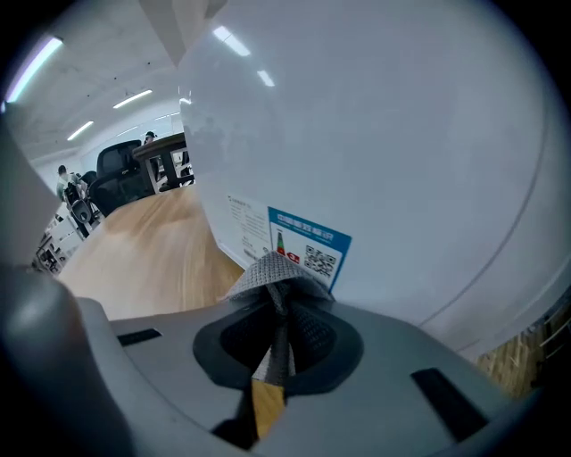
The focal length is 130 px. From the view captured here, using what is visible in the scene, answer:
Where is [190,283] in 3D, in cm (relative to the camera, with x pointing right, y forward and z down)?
(-13.9, 16.8, 8.2)

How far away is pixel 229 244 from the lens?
0.143 m

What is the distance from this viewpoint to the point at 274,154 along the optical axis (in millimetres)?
62

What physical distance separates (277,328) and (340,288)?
0.060m

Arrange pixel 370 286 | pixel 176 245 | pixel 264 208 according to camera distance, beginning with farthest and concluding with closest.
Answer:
pixel 176 245 → pixel 264 208 → pixel 370 286

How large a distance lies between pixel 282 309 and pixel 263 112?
0.125 metres

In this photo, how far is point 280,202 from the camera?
0.237ft

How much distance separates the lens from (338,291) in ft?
0.291

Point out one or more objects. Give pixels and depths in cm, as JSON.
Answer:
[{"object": "grey cloth", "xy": [267, 271], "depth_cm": 9.6}]

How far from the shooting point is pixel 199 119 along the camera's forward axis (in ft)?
0.284

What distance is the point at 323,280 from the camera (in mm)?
93

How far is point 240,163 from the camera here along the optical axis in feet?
0.260

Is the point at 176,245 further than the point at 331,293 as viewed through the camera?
Yes

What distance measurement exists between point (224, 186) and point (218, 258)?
0.153 metres

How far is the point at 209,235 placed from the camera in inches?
10.49

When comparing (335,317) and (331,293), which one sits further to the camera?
(331,293)

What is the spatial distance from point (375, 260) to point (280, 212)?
0.174 feet

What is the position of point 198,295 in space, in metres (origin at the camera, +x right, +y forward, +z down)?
(-0.117, 0.154, 0.092)
